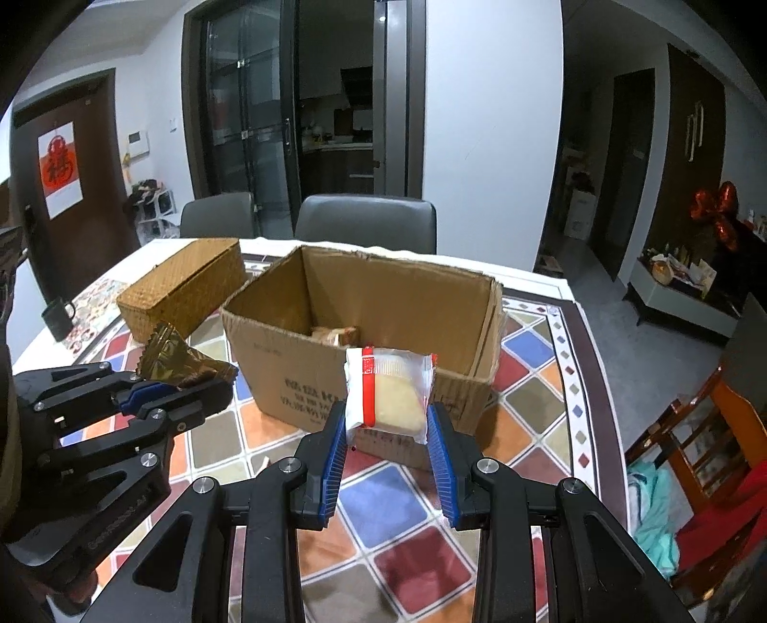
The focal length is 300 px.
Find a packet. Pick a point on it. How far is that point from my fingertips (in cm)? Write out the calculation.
Where the fingertips would meet: at (390, 411), depth ≈ 12.9 cm
Packet: at (387, 381), depth ≈ 11.6 cm
Forward = object depth - fingertip depth = 11.6 - 12.9 = -1.3 cm
Right of the fingertips ≈ -0.1 cm
Down from the fingertips ≈ -1.6 cm
Straight-line distance = sqrt(forward^2 + right^2 + down^2) = sqrt((-1.3)^2 + (-0.1)^2 + (-1.6)^2) = 2.1 cm
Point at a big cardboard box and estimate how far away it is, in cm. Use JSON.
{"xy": [424, 308], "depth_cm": 32.8}
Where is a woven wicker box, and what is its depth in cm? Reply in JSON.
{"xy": [182, 291], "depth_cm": 40.6}
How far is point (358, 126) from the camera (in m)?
3.064
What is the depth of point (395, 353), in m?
0.124
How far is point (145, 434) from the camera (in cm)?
8.1
